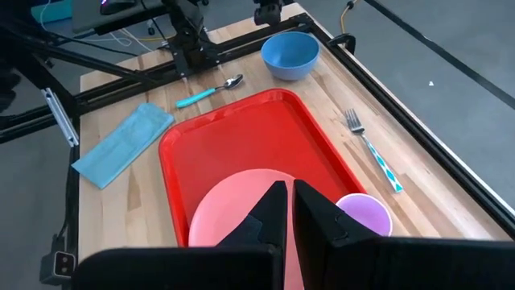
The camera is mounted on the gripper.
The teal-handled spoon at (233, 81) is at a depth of 705 millimetres.
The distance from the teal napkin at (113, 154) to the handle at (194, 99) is 236 millimetres.
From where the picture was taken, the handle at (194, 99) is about 692 millimetres away.
